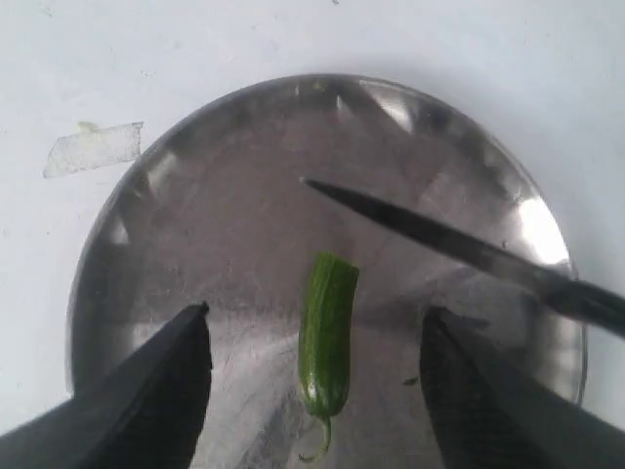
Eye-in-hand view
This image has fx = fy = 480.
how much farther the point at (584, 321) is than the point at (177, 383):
17 cm
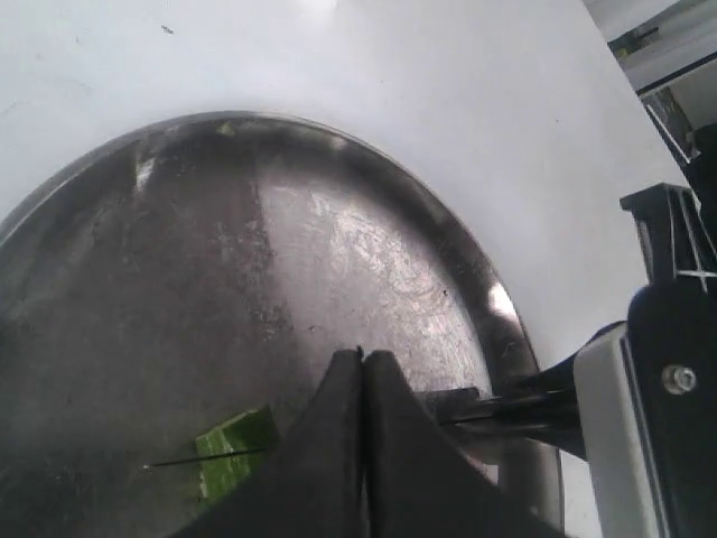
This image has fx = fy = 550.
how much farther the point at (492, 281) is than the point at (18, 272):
13 cm
